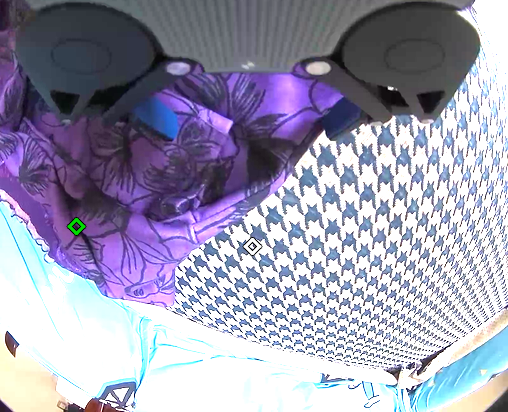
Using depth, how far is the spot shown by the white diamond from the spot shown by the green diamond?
~161 millimeters
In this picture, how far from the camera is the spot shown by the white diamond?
~210 millimeters
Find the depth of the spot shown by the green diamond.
~165 millimeters
